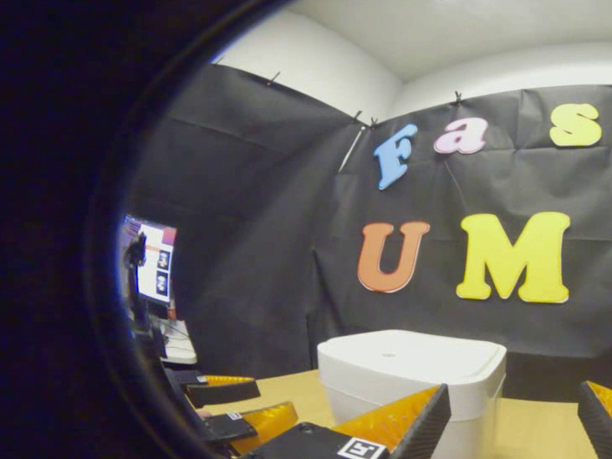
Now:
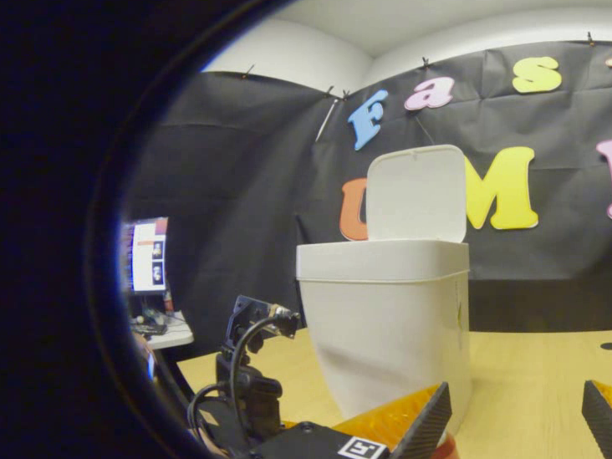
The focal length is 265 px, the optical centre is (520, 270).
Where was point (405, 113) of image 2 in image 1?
[434, 155]
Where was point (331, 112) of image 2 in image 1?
[357, 140]
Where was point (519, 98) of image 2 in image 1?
[556, 152]
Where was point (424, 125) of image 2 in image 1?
[453, 173]
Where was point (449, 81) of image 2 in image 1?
[482, 123]
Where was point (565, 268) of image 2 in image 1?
[592, 346]
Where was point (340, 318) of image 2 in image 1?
hidden
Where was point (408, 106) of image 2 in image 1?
[438, 148]
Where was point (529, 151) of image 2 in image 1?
[565, 218]
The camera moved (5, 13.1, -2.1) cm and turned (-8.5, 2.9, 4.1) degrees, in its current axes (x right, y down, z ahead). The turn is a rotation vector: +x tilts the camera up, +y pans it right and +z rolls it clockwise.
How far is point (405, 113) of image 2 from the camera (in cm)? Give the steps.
Match in image 1: (434, 155)
Lens distortion: too large to triangulate
Estimated depth ~ 90.0 cm
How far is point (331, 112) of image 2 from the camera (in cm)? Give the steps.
Match in image 1: (357, 140)
Lens distortion: too large to triangulate
Estimated depth ~ 99.0 cm
